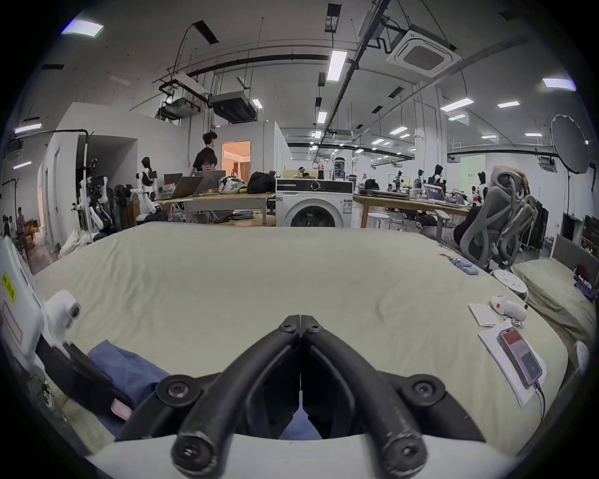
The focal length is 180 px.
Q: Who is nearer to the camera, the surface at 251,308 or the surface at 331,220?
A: The surface at 251,308.
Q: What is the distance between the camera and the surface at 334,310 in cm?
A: Around 33.2 cm.
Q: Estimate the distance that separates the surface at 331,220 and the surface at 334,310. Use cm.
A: Around 109.2 cm.
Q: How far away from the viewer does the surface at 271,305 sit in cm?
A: Around 34.2 cm.
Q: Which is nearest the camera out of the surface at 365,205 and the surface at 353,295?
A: The surface at 353,295.
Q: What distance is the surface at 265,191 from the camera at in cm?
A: Around 130.6 cm.
